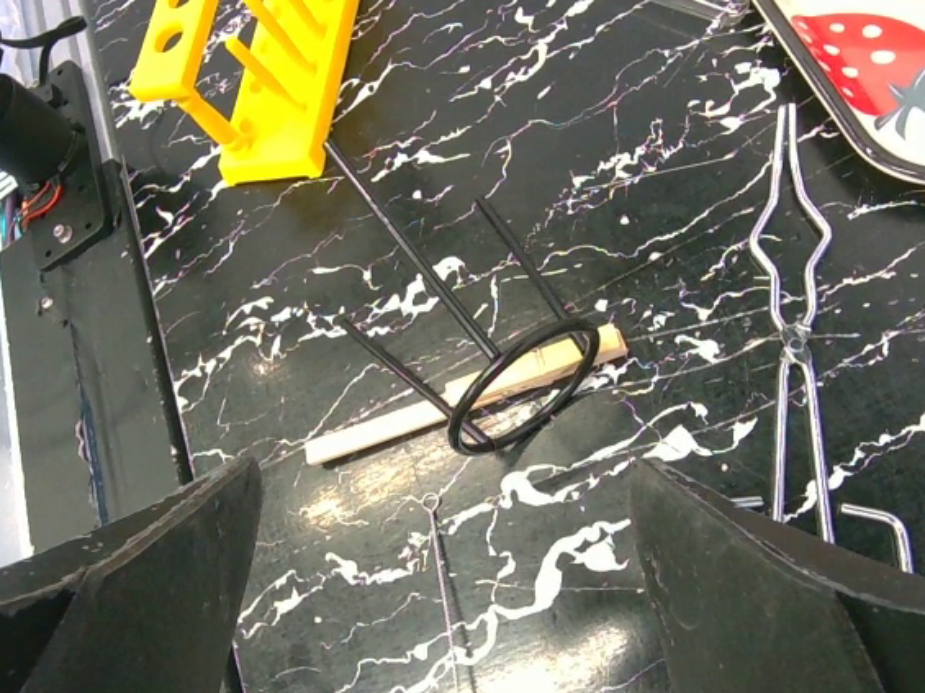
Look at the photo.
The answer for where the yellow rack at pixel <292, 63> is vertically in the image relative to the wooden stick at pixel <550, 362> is up.
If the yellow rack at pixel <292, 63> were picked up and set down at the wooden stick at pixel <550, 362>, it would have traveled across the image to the right.
